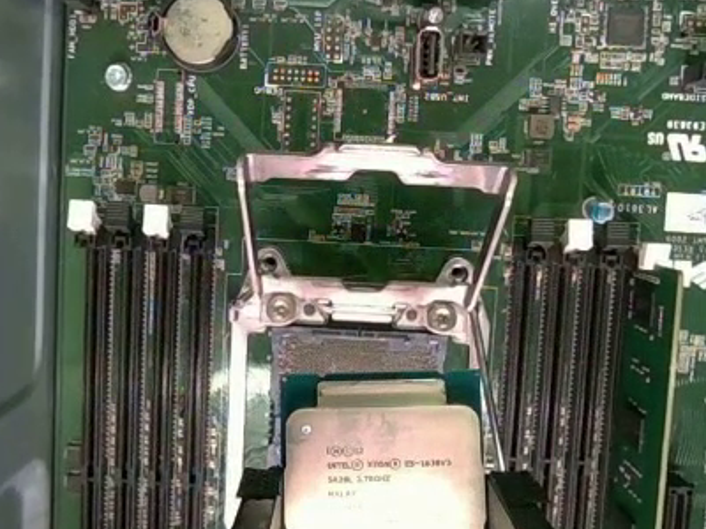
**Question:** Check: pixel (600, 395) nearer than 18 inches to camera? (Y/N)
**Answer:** Y

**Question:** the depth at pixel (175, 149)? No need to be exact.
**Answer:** ~8 inches

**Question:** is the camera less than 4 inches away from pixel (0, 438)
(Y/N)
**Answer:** N

